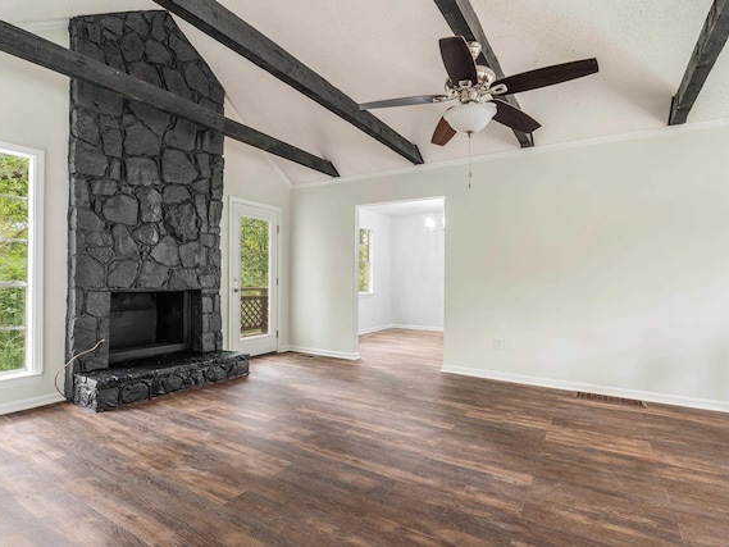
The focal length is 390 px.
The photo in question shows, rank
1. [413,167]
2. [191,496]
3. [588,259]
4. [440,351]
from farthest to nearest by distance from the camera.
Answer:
[440,351] > [413,167] > [588,259] > [191,496]

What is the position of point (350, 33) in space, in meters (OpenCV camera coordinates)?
(-0.13, -2.27, 3.65)

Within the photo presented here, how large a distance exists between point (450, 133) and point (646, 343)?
9.38 ft

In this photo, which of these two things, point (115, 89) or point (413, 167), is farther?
point (413, 167)

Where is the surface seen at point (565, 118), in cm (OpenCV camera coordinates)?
(207, -160, 399)

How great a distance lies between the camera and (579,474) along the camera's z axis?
2382 mm

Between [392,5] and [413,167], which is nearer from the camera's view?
[392,5]

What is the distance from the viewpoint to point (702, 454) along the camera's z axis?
268cm

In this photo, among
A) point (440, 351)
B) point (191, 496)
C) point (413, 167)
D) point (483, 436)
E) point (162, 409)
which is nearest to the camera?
point (191, 496)

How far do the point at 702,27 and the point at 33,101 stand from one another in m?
5.48

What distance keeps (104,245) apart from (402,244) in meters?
6.37

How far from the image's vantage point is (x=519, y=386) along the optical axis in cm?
432

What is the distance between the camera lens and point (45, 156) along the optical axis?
3509 mm

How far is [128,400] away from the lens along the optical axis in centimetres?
355

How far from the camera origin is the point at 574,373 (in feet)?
13.7

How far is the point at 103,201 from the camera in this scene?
3762mm

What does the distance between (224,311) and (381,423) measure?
9.65 ft

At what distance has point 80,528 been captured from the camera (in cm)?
184

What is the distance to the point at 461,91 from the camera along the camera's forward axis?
2.52 metres

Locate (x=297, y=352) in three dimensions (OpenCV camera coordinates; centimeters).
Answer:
(-104, 124, 603)

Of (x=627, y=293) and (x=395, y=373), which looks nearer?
(x=627, y=293)

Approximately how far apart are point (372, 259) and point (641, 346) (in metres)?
5.43

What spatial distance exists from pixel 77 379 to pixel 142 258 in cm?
130
